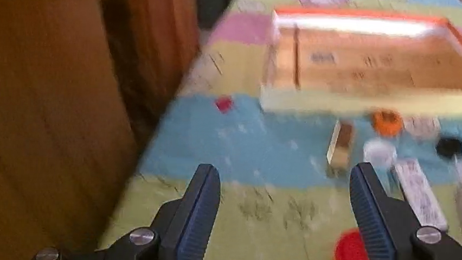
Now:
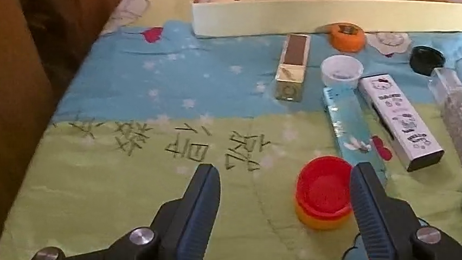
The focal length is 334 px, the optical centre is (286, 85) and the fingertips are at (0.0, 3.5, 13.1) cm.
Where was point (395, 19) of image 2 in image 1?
[429, 106]
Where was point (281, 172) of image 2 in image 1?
[325, 235]
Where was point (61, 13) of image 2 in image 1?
[143, 76]
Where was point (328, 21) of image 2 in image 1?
[372, 106]
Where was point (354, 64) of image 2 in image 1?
[390, 148]
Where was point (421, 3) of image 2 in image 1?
[452, 91]
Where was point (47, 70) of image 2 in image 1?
[132, 126]
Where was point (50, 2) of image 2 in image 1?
[136, 67]
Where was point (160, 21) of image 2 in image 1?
[231, 92]
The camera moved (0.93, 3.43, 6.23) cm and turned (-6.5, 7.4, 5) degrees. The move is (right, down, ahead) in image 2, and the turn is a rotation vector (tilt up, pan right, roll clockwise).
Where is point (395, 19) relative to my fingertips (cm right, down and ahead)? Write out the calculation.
Same point in image 1: (429, 106)
Lens distortion: too large to triangulate
Depth: about 30.0 cm
Right of the camera: about 10.4 cm
Down from the camera: about -6.2 cm
Offset = (right, down, depth) - fingertips = (10.4, -6.2, 30.0) - (0.0, 3.5, 13.1) = (10.4, -9.7, 16.9) cm
Would the fingertips close on that exact spot? no
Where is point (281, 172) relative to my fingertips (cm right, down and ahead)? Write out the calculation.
Same point in image 1: (325, 235)
Lens distortion: too large to triangulate
Depth: about 18.2 cm
Right of the camera: about -0.3 cm
Down from the camera: about 4.9 cm
Offset = (right, down, depth) - fingertips = (-0.3, 4.9, 18.2) - (0.0, 3.5, 13.1) = (-0.3, 1.4, 5.1) cm
Would the fingertips close on that exact spot? no
